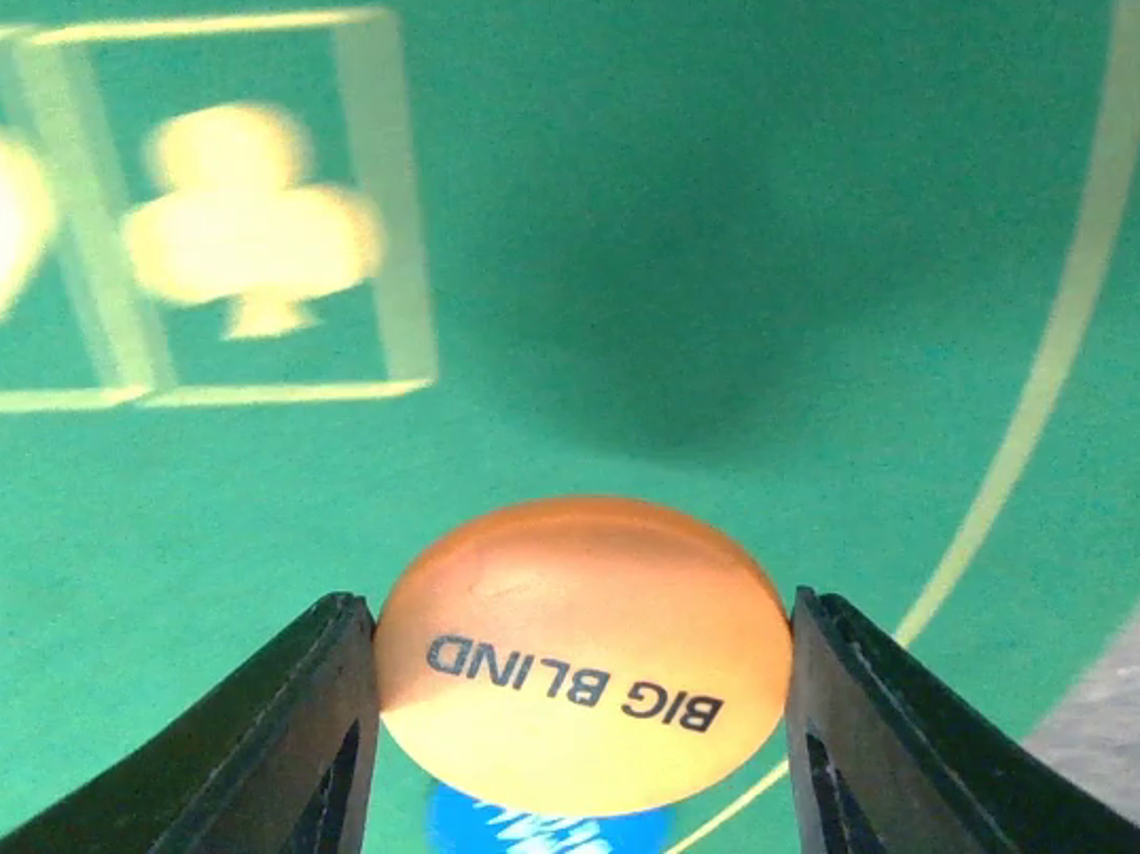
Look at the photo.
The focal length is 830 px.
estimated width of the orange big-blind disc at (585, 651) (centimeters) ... 3.8
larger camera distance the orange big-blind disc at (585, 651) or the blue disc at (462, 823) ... blue disc
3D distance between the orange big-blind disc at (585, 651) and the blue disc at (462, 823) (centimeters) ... 10.5
